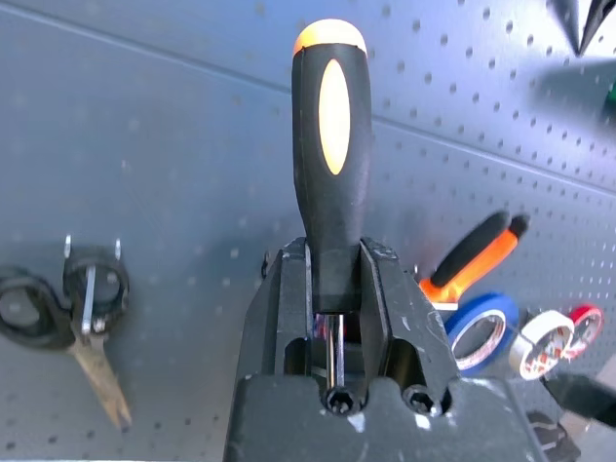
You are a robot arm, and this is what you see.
1. Please tell me the depth of point column 543, row 30 as seen from the camera. Give it in cm.
Looks like 28.0 cm.
2. Where along the depth axis is point column 81, row 157, counting from the camera? Give it in cm.
I'd say 19.8 cm.
3. Could you tell me how far apart point column 154, row 247 and point column 78, row 166 really are? Give it in cm.
Roughly 6.4 cm.
4. which is deeper point column 78, row 166 or the screwdriver seen at column 330, row 151
Point column 78, row 166 is the more distant one.
